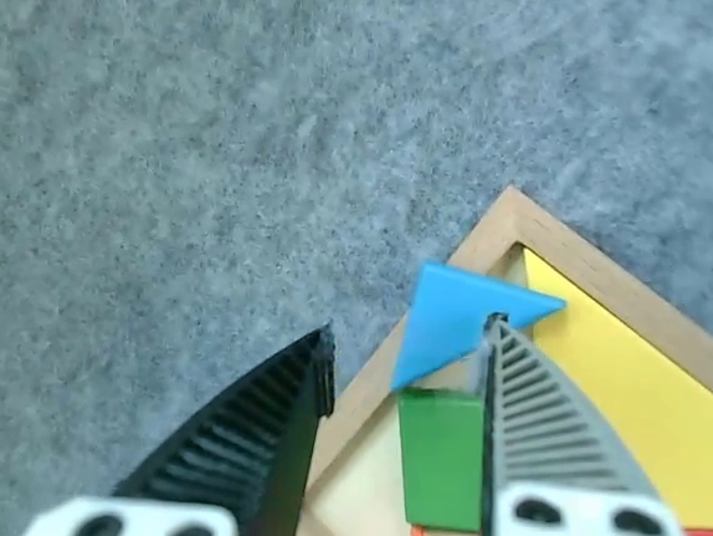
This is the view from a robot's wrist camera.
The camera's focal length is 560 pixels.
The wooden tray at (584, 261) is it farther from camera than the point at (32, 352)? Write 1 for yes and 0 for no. 0
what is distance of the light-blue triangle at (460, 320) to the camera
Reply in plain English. The light-blue triangle at (460, 320) lies at roughly 5.3in from the camera.
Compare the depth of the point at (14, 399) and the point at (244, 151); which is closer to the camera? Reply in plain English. In the depth comparison of the point at (14, 399) and the point at (244, 151), the closer one is the point at (244, 151).
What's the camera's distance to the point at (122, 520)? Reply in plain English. Looking through the camera, the point at (122, 520) is about 2.9in away.
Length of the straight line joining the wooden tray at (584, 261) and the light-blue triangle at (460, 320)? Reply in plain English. Taking depth into account, the wooden tray at (584, 261) and the light-blue triangle at (460, 320) are 1.3in apart.
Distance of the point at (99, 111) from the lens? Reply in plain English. The point at (99, 111) has a depth from the camera of 7.0in.
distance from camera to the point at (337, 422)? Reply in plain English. The z-distance from the camera to the point at (337, 422) is 6.2in.
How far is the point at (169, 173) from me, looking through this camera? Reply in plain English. The camera depth at the point at (169, 173) is 6.8in.
